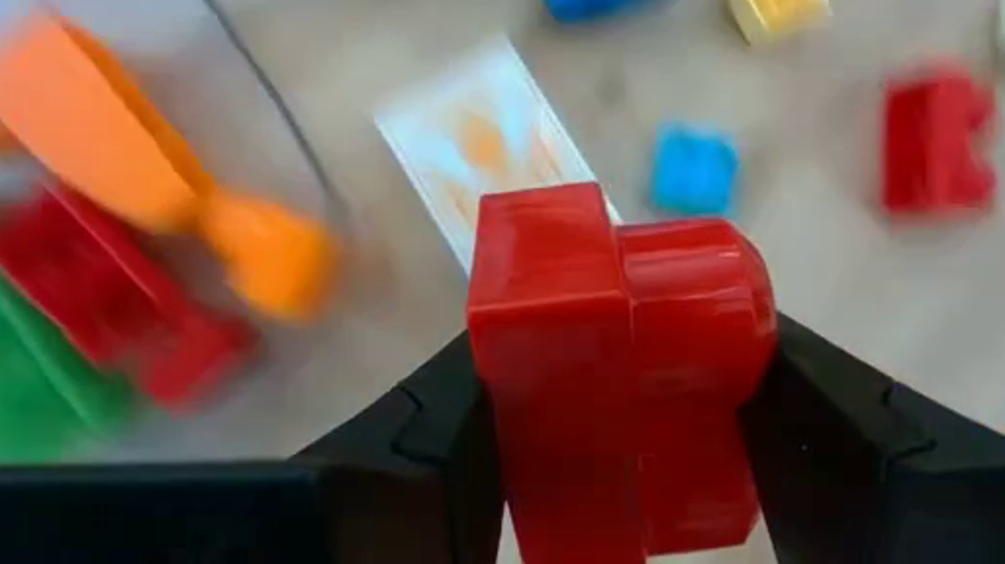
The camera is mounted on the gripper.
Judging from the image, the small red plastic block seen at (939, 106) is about 6.2 centimetres long.
